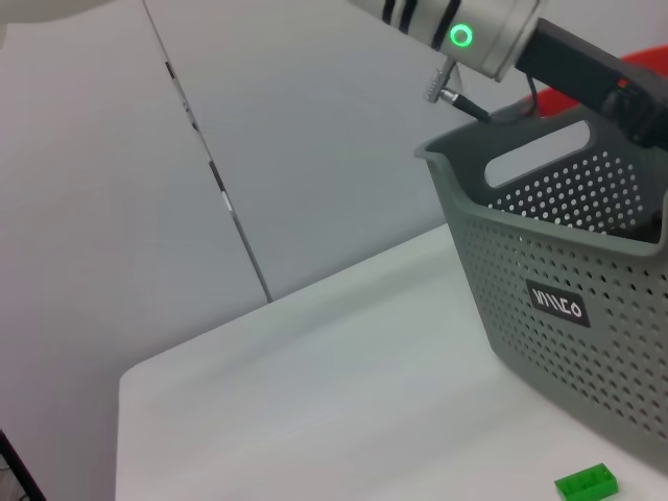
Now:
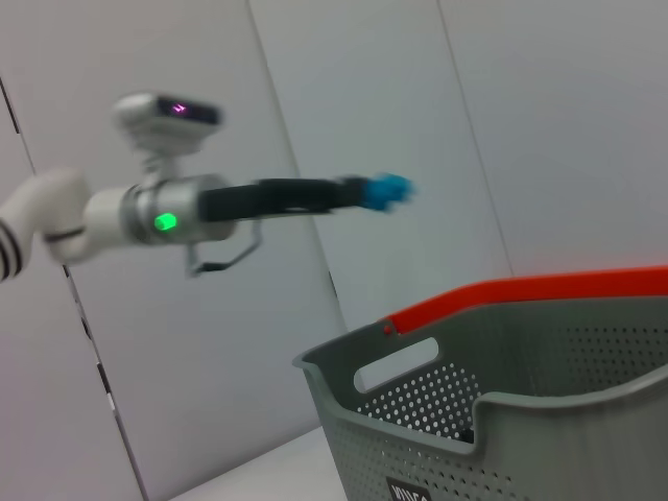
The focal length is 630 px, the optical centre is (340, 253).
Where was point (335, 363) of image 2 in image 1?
[464, 153]
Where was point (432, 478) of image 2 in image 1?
[588, 283]
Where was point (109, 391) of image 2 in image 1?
[223, 190]
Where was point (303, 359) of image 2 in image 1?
[426, 149]
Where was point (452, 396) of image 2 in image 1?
[602, 190]
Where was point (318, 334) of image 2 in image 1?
[440, 127]
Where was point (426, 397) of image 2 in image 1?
[570, 191]
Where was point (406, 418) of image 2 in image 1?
[545, 215]
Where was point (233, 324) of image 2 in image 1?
[345, 117]
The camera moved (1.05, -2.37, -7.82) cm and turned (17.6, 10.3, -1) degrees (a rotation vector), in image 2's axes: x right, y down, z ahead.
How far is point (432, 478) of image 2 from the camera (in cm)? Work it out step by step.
Match in image 1: (588, 283)
Lens distortion: small
Corrected for the turn = (588, 283) rotated by (-17.6, -10.3, 1) degrees = (473, 483)
Disparity in x = 473 - 432 = 41 px
Pixels from centre = 473 - 340 = 133 px
Depth = (focal length * move right - pixels from centre * move ahead) / disparity = (630 * 1.05 - 133 * (-7.82)) / 41 = (661.5 - (-1040.06)) / 41 = 1701.56 / 41 = 41.5 cm
